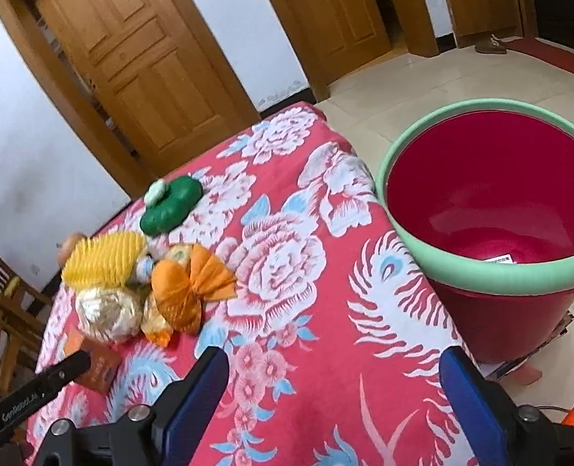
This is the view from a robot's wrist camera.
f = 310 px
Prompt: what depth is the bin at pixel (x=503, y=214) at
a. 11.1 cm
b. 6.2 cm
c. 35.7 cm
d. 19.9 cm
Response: c.

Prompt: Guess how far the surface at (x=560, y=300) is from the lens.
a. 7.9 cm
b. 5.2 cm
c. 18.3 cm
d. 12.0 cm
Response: c.

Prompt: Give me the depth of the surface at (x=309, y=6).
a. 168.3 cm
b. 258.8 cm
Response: a.

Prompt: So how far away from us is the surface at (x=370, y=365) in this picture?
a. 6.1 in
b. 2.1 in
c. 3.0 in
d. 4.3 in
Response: a.

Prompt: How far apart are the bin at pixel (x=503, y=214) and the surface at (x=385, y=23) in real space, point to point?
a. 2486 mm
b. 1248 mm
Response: a.

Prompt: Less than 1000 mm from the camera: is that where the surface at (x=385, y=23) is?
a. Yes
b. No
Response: b.

